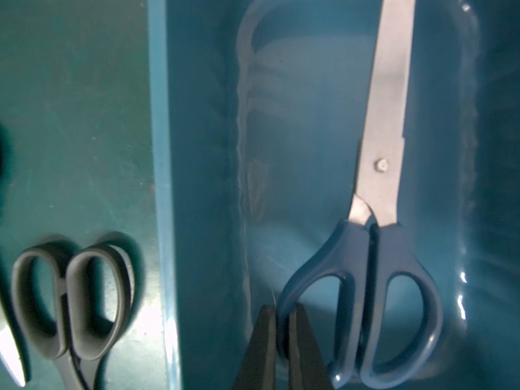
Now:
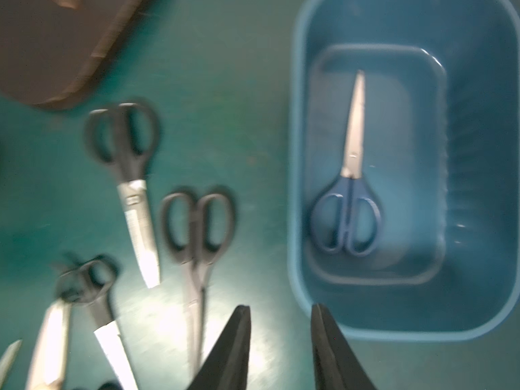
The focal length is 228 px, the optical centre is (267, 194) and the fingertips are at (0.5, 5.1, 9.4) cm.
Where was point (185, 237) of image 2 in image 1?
[58, 317]
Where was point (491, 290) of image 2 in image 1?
out of view
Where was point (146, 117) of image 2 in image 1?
out of view
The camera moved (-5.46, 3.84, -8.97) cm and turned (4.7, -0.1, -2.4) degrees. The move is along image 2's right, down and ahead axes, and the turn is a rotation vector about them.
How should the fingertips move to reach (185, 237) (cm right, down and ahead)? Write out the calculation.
Match in image 1: (58, 317)
Lens distortion: small
Without the rotation = (58, 317) rotated by (-4.7, 0.1, 2.4) degrees = (43, 333)
Parallax in x = 43 - 185 = -142 px
Pixels from centre = 43 - 267 = -224 px
Depth = (focal length * move right - pixels from centre * move ahead) / parallax = (228 * (-5.46) - (-224) * (-8.97)) / (-142) = (-1244.88 - 2009.28) / (-142) = -3254.16 / (-142) = 22.9 cm
Right of the camera ≈ -8.3 cm
Down from the camera ≈ 4.0 cm
From the fingertips = (right, down, depth) - fingertips = (-8.3, 4.0, 22.9) - (0.5, 5.1, 9.4) = (-8.8, -1.1, 13.5) cm
Between the fingers? no
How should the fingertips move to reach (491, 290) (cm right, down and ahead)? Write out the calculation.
Match in image 1: out of view, so can't triangulate
Estimated depth ≈ 17.4 cm
Right of the camera ≈ 17.2 cm
Down from the camera ≈ 6.8 cm
From the fingertips = (right, down, depth) - fingertips = (17.2, 6.8, 17.4) - (0.5, 5.1, 9.4) = (16.7, 1.7, 8.0) cm
Between the fingers? no
